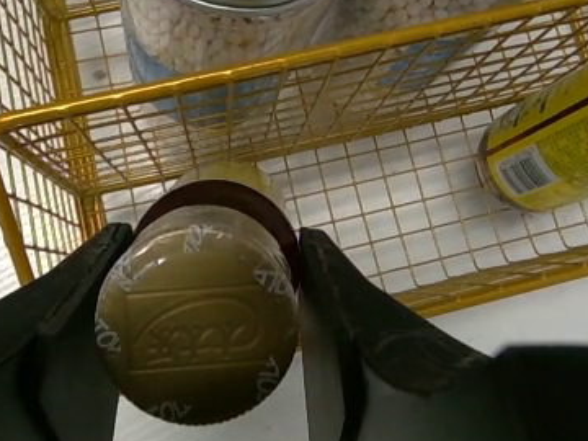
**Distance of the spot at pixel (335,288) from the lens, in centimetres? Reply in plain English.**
The range from the camera to the spot at pixel (335,288) is 10 centimetres.

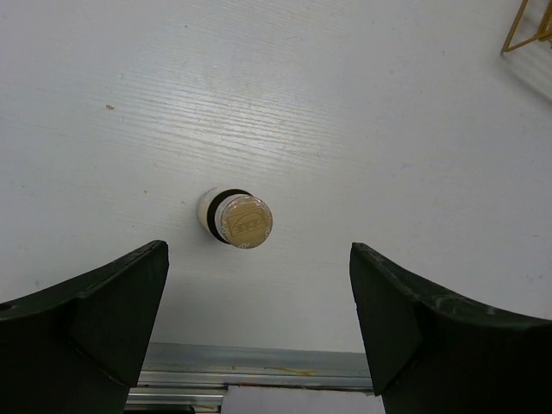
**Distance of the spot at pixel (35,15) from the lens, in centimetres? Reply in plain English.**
The range from the camera to the spot at pixel (35,15) is 28 centimetres.

